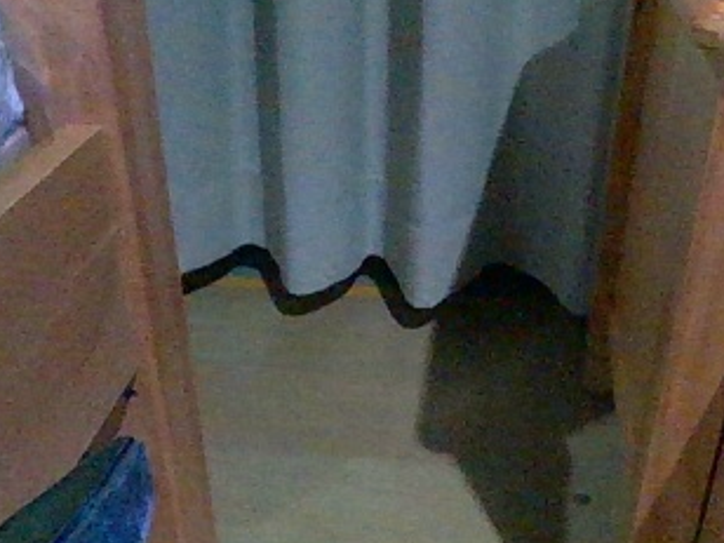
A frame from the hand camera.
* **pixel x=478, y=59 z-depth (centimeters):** 88.3
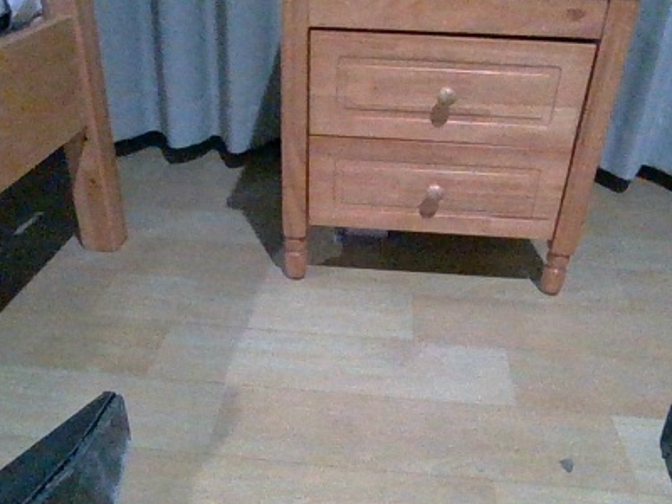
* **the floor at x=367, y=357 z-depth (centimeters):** 92.1
